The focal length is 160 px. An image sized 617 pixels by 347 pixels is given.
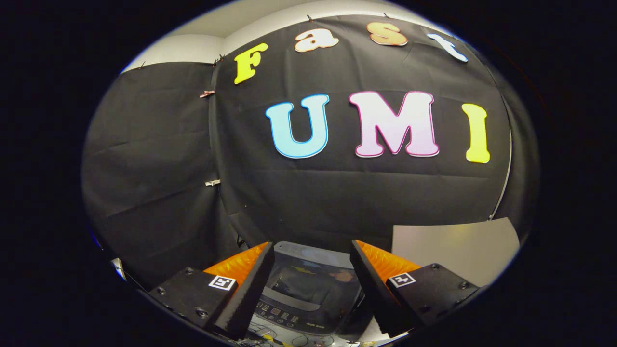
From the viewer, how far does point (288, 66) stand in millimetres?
584

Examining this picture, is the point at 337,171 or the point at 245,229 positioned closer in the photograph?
the point at 337,171

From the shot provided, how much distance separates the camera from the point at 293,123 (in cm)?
69.3

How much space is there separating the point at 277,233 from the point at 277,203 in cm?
27.5

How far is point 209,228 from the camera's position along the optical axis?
901 millimetres

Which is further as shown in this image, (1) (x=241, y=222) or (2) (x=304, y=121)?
(1) (x=241, y=222)

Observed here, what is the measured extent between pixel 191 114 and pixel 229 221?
923mm

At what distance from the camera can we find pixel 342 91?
0.557 meters

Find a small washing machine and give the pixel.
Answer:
[308,294]

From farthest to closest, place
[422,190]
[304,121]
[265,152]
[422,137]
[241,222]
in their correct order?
1. [241,222]
2. [265,152]
3. [304,121]
4. [422,190]
5. [422,137]

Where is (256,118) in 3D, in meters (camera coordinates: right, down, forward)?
(-0.307, -0.380, 0.756)

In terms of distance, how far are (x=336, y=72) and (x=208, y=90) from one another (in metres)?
0.931

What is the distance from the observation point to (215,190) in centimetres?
93.9

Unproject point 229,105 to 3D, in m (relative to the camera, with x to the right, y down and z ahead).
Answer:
(-0.528, -0.545, 0.794)

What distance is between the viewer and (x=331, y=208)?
29.96 inches

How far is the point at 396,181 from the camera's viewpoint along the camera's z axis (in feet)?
1.965

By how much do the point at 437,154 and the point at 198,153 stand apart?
1283mm

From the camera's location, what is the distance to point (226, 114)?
0.823 m
